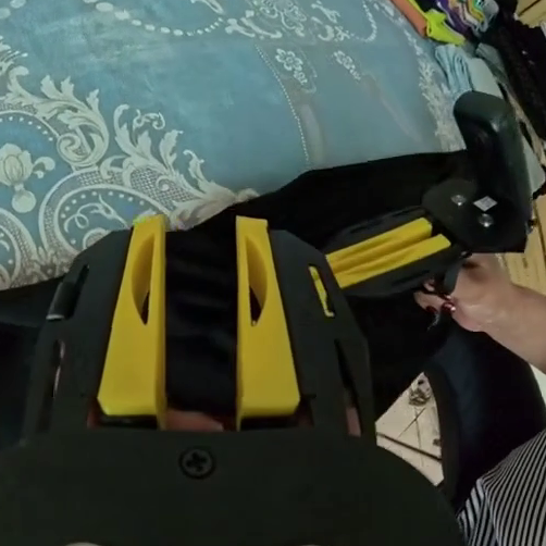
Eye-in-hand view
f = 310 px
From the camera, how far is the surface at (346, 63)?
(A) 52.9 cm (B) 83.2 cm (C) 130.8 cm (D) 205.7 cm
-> A
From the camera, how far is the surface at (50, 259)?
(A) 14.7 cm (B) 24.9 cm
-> B
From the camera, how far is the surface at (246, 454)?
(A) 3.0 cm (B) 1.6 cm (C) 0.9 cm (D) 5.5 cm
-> D
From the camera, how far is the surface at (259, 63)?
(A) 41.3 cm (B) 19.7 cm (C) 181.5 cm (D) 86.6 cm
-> A
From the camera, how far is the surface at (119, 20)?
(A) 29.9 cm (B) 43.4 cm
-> A
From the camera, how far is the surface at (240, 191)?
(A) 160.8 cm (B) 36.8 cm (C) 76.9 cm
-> B
